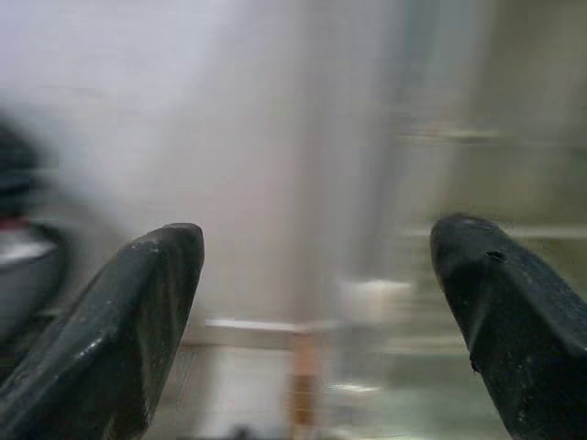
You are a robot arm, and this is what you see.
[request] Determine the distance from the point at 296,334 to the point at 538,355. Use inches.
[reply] 36.0 in.
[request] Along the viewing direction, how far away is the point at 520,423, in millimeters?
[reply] 66 mm.
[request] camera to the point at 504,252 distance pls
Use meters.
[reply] 0.074 m.
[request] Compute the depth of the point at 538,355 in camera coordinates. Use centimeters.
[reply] 6.1 cm.
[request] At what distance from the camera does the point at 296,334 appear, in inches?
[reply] 36.9 in.
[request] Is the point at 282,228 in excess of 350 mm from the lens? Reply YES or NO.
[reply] YES.
